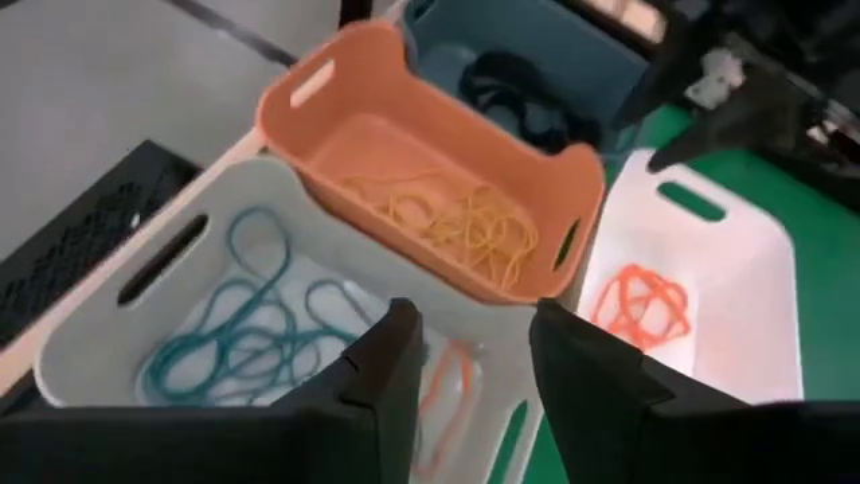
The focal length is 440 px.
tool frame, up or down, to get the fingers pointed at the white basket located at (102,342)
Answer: Down.
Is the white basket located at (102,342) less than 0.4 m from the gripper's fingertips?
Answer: Yes.
